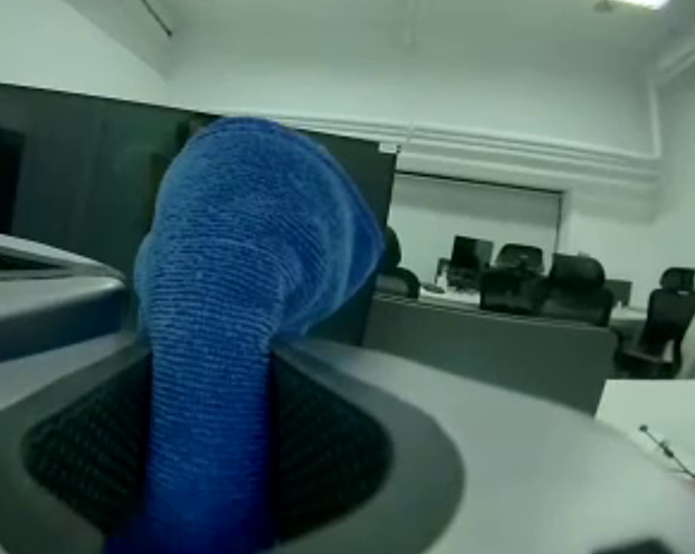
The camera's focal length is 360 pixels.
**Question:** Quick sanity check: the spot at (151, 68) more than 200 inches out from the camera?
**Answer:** No.

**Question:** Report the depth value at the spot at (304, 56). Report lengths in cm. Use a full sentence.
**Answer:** The camera is separated from the spot at (304, 56) by 316.0 centimeters.

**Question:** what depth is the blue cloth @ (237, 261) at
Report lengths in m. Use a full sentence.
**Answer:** The camera sees the blue cloth @ (237, 261) at a depth of 0.090 meters.

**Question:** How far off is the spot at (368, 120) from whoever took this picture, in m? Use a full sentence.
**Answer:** From where the picture was taken, the spot at (368, 120) is about 3.069 meters away.

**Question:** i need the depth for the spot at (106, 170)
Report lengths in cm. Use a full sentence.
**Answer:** Measured from the camera, the spot at (106, 170) is 36.9 centimeters away.

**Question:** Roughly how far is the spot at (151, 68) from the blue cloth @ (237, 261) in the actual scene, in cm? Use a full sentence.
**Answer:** The 3D distance between the spot at (151, 68) and the blue cloth @ (237, 261) comes to 418.5 centimeters.

